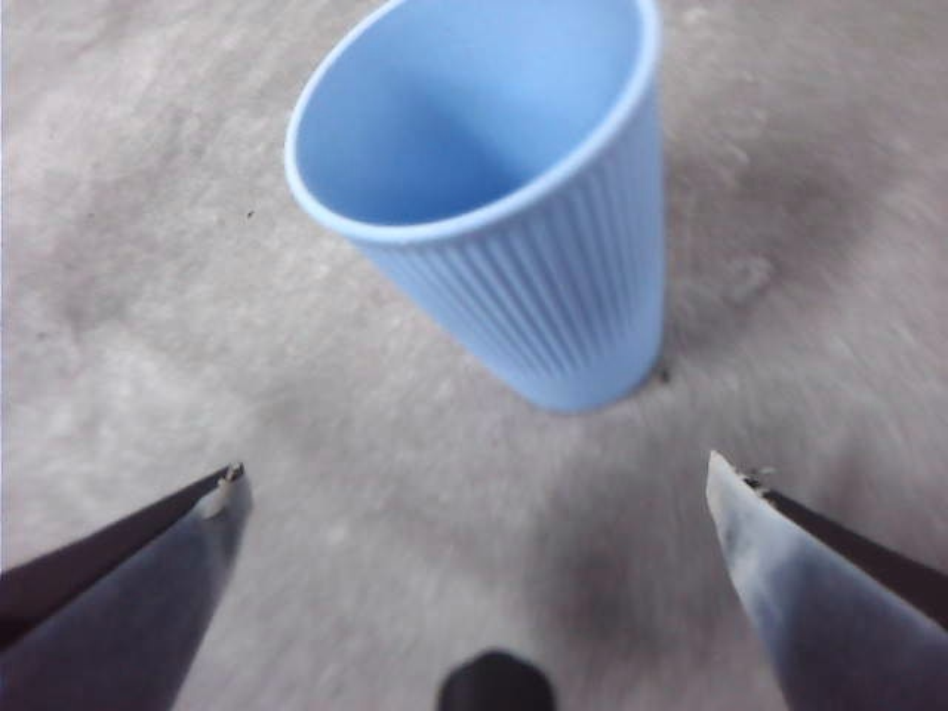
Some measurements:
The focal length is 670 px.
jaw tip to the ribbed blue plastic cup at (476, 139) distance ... 10.0 cm
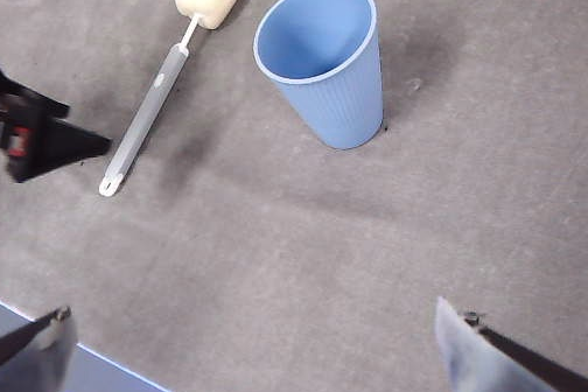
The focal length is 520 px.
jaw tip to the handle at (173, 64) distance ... 43.2 cm
